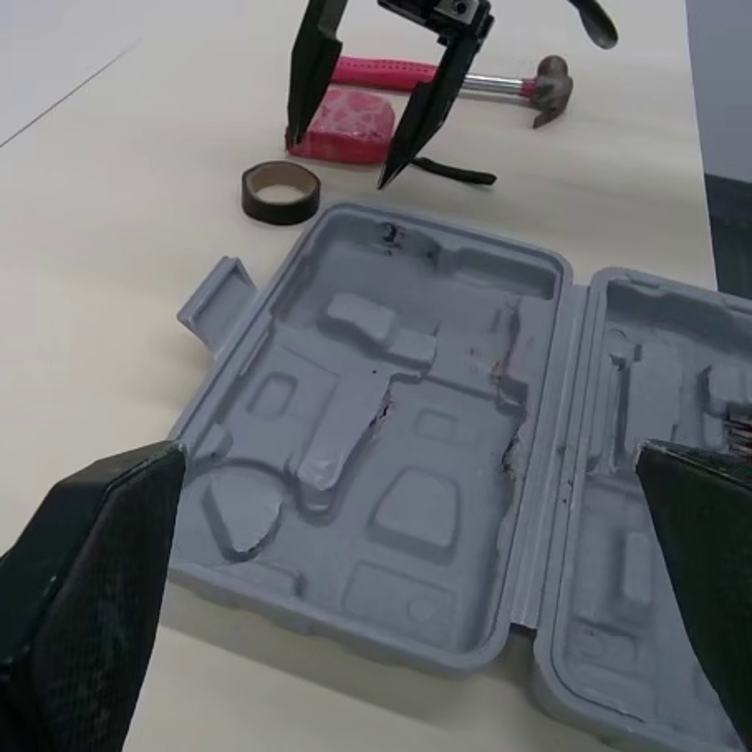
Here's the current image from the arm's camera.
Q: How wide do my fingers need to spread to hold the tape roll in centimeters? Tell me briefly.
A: Looks like 4.0 centimetres.
